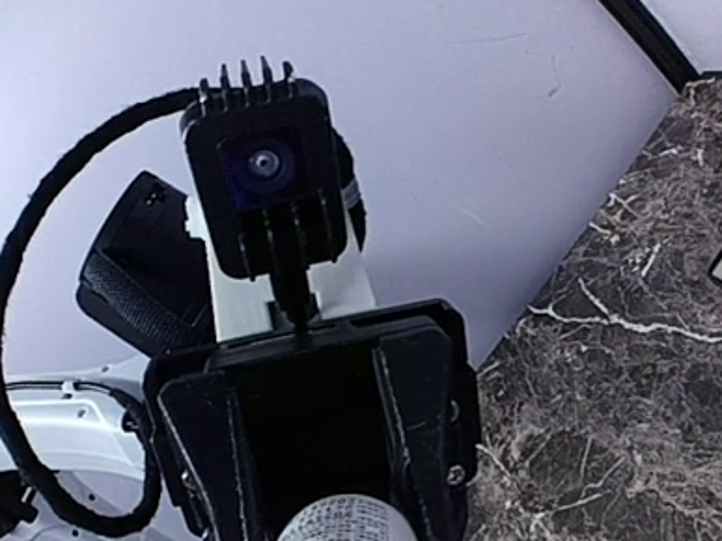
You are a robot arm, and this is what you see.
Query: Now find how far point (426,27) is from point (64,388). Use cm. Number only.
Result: 52.6
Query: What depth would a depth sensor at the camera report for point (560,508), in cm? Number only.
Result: 47.1
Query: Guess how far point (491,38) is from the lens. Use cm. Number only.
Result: 68.2
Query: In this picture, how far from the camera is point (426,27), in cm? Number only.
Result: 66.3
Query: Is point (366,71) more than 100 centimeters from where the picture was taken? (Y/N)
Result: N
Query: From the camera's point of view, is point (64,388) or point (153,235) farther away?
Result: point (64,388)
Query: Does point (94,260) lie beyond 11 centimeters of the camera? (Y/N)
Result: Y
